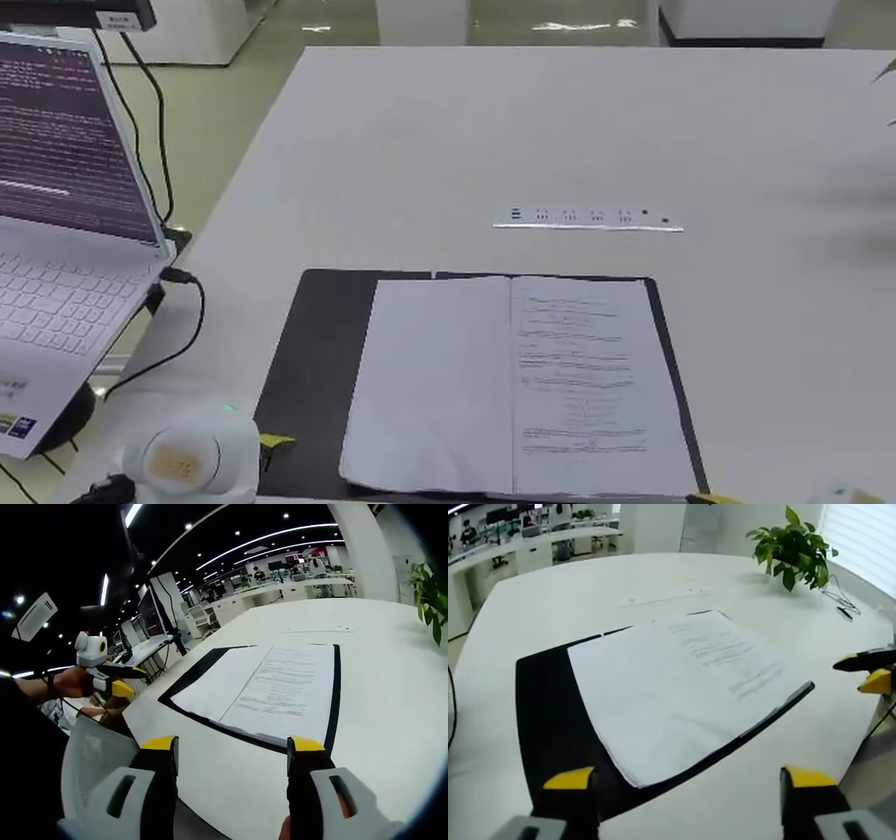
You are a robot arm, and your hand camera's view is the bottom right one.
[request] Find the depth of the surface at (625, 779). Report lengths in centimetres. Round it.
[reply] 22
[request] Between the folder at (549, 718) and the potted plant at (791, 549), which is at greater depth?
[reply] potted plant
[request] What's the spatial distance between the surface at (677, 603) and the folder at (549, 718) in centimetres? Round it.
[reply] 43
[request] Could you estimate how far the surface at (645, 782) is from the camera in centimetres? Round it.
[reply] 21
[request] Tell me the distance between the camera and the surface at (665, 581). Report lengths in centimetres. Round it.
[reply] 70
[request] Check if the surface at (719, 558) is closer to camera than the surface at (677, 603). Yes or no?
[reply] no
